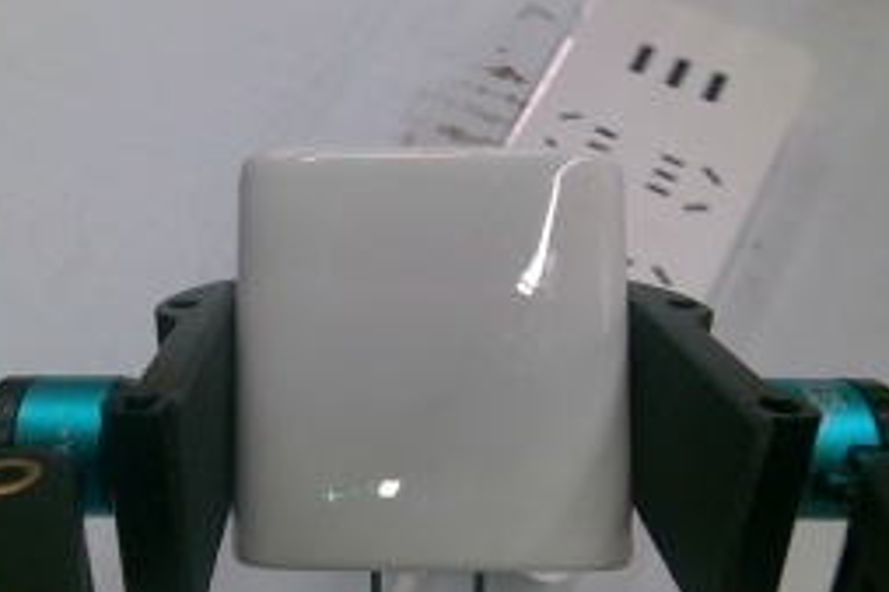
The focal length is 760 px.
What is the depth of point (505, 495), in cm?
9.2
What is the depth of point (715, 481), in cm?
7.8
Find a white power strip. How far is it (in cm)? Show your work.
Pixel: (670, 92)
Endpoints: (539, 81), (761, 184)
Size in pixels = √((761 − 539)² + (184 − 81)²) = 245 px
True size ≈ 8.9 cm
Depth = focal length × true size ÷ size in pixels = 760 × 8.9 ÷ 245 = 27.6 cm
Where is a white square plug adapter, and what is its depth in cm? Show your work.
Pixel: (435, 394)
Endpoints: (432, 152), (432, 565)
Size in pixels = 565 − 152 = 413 px
True size ≈ 5.1 cm
Depth = focal length × true size ÷ size in pixels = 760 × 5.1 ÷ 413 = 9.4 cm
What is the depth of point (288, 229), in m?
0.095
